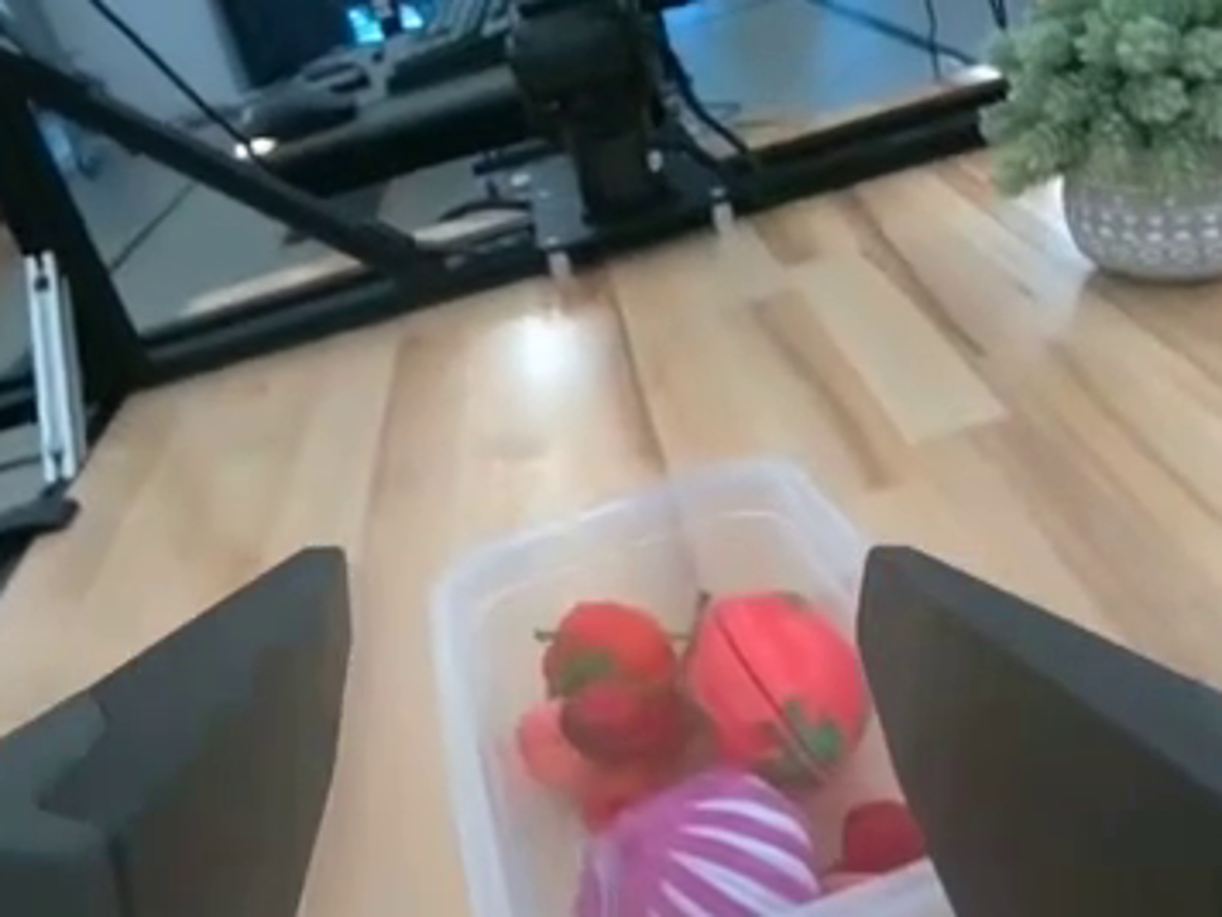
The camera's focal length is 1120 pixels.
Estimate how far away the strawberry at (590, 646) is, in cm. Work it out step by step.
Actual size ~ 3.7 cm
Edge pixels: (544, 653), (666, 636)
Apparent size = sqrt((666 - 544)**2 + (653 - 636)**2) = 123 px
Distance = focal length * actual size / apparent size = 1120 * 3.7 / 123 = 33.7 cm
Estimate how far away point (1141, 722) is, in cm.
7.0
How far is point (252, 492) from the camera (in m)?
0.566
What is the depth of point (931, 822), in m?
0.092
